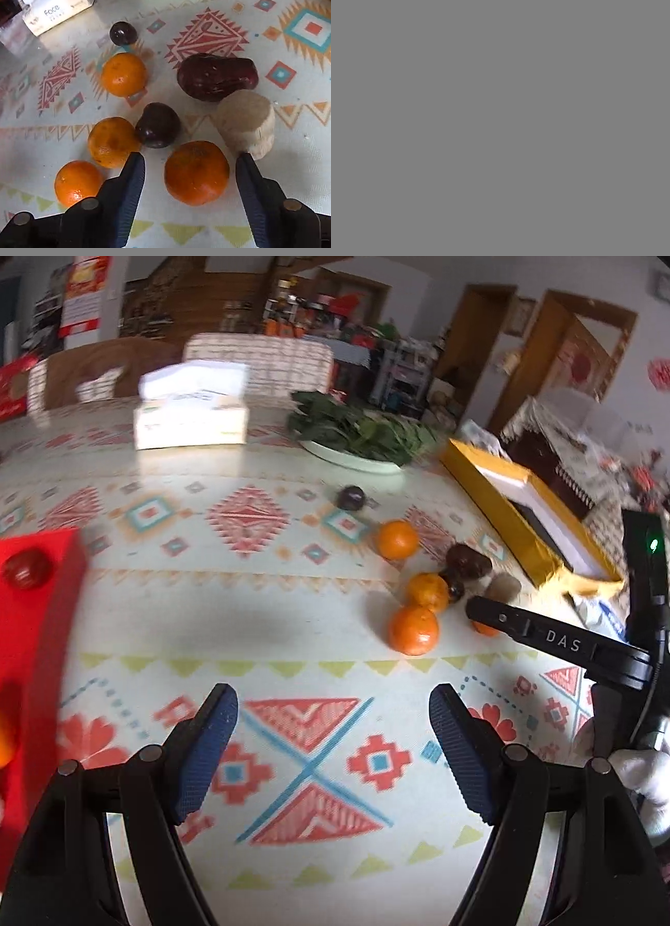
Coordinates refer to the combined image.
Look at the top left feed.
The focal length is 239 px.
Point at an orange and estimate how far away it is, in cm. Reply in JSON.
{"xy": [197, 173], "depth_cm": 10.4}
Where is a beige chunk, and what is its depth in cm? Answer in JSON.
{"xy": [246, 125], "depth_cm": 10.7}
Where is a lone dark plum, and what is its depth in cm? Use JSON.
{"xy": [123, 33], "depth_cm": 22.4}
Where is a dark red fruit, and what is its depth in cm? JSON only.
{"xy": [216, 77], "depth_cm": 13.9}
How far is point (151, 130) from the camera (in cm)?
13.8
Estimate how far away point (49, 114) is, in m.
0.221
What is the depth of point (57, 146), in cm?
18.9
